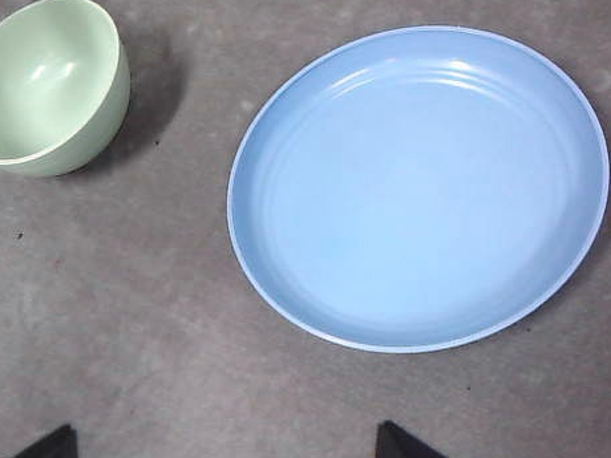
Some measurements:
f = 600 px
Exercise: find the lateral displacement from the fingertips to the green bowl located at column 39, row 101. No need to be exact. 15 centimeters to the left.
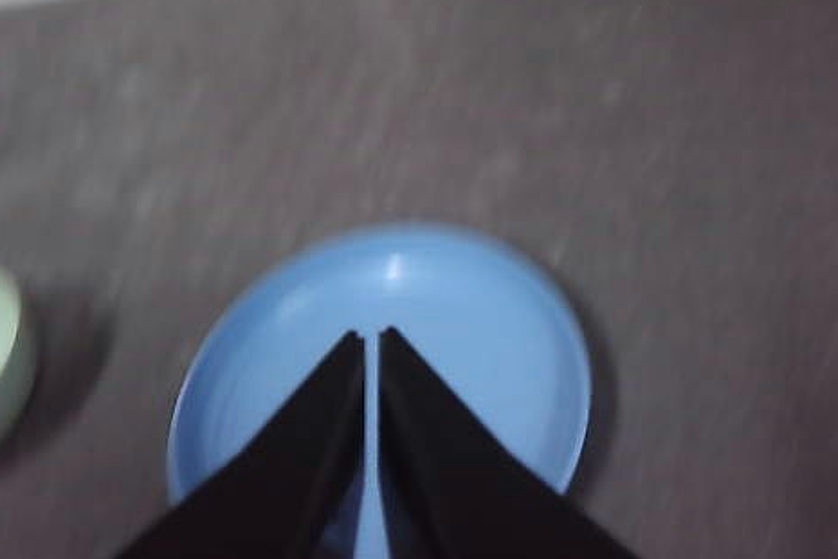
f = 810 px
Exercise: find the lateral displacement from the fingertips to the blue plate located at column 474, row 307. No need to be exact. 6 centimeters to the right.
